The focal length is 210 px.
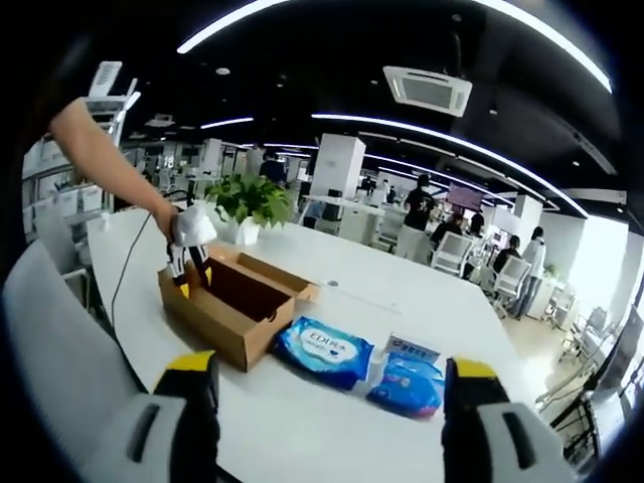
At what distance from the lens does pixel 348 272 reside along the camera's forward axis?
817 millimetres

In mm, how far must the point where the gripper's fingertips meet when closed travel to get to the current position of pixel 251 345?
235

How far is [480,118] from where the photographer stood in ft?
7.071

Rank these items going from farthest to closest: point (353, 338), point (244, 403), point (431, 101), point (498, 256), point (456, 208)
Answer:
point (456, 208)
point (498, 256)
point (431, 101)
point (353, 338)
point (244, 403)

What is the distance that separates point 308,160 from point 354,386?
6.433 m

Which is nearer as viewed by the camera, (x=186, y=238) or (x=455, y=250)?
(x=186, y=238)

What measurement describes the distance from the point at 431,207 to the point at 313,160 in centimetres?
430.0

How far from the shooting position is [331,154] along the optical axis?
545.8 cm

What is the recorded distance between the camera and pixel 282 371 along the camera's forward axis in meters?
0.332

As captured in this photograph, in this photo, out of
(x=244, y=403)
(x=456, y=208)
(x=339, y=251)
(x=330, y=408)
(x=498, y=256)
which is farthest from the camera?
(x=456, y=208)

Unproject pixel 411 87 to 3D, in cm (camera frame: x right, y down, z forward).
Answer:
(91.4, -197.9, 170.1)

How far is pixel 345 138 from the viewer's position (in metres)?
5.204

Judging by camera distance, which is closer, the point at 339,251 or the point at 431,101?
the point at 339,251

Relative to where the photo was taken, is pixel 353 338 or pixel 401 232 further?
pixel 401 232

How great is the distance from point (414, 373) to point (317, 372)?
0.164 meters

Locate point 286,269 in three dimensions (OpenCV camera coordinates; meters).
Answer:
(-0.156, 0.034, 0.725)

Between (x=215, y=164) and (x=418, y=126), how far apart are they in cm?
560.1

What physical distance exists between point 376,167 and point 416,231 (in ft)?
12.492

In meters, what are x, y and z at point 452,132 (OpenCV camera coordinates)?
(2.415, -2.541, 3.165)

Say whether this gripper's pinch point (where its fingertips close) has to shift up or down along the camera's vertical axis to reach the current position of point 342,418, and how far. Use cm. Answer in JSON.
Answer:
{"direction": "down", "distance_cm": 19.2}

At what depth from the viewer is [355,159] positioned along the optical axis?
5.478 meters

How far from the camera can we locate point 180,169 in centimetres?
447.0

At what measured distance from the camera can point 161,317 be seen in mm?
347

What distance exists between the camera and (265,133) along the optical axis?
17.003 feet

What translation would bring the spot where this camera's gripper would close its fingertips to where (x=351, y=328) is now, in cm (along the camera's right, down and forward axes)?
(3.8, 11.3, 36.9)

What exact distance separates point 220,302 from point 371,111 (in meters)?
4.159

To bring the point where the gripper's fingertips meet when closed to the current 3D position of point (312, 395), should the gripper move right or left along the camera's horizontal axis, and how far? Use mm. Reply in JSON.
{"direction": "left", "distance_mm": 42}
